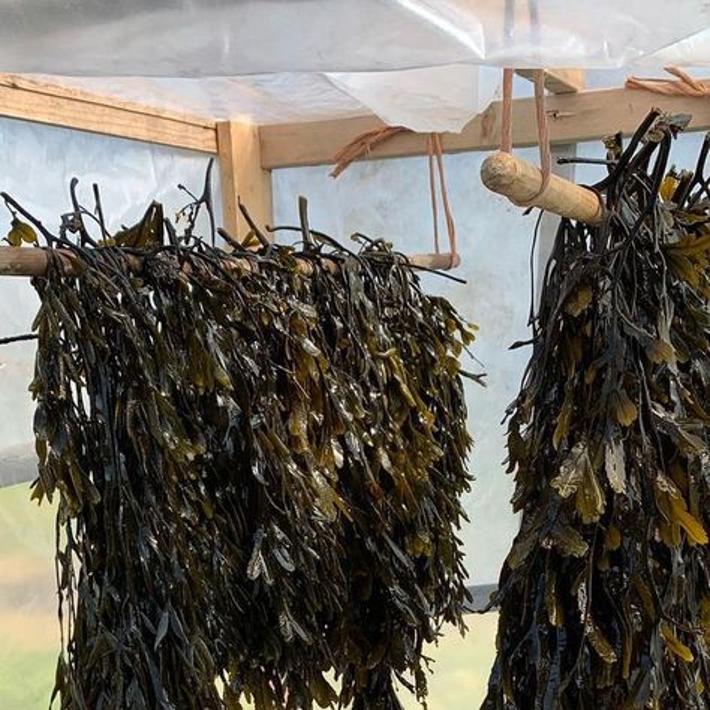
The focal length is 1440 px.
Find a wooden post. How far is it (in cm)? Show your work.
Location: (243, 177)
Edges: (235, 122), (244, 235)
Span in the image = √((244 - 235)² + (235 - 122)²) = 113 px
Real span ≈ 18.0 cm
Depth = focal length · real span / span in the image = 1440 · 18.0 / 113 = 229.4 cm
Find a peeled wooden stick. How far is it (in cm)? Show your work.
Location: (531, 184)
Edges: (481, 167), (602, 214)
Span in the image = √((602 - 481)² + (214 - 167)²) = 130 px
Real span ≈ 11.0 cm
Depth = focal length · real span / span in the image = 1440 · 11.0 / 130 = 121.8 cm
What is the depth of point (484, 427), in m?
2.283
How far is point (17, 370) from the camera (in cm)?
187.8
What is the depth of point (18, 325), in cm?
189.7
